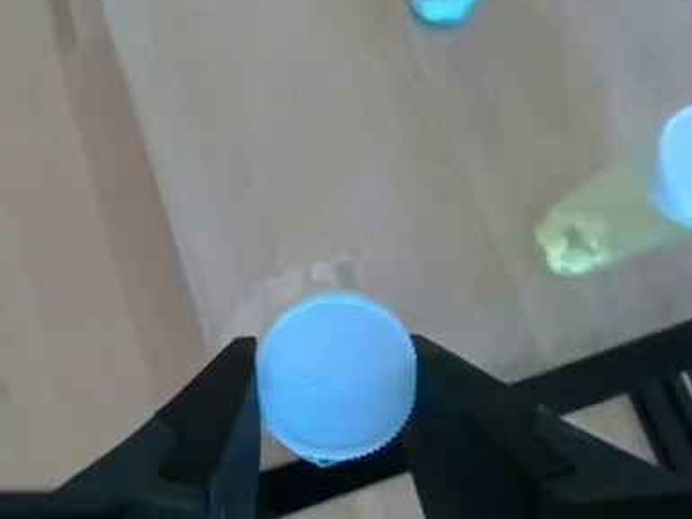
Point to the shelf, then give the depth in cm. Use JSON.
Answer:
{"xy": [292, 142], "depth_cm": 18.2}

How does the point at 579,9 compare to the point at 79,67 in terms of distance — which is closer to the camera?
the point at 579,9

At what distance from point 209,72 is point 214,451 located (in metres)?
0.15

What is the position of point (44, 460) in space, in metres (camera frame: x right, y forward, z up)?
(-0.155, 0.279, -0.103)

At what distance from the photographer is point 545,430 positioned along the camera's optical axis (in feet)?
0.24

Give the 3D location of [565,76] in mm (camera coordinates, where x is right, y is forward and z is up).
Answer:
(71, 202, 61)

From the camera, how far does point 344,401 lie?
0.09m

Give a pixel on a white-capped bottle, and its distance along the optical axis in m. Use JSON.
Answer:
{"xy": [335, 372], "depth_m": 0.093}

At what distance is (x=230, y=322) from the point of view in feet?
0.55

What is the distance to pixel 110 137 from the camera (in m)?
0.33

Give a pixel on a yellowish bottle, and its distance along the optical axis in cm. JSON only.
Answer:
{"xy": [671, 196], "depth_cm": 12.8}

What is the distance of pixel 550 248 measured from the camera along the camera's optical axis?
0.18 metres

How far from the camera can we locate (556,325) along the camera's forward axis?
0.18 metres

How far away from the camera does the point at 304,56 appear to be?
0.19 meters

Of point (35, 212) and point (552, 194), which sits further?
point (35, 212)

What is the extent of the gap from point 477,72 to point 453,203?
4.7cm

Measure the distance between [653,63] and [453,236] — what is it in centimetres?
9.4

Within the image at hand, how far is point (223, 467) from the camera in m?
0.06

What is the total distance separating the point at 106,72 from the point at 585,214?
0.933 feet

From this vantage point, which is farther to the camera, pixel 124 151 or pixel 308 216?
pixel 124 151
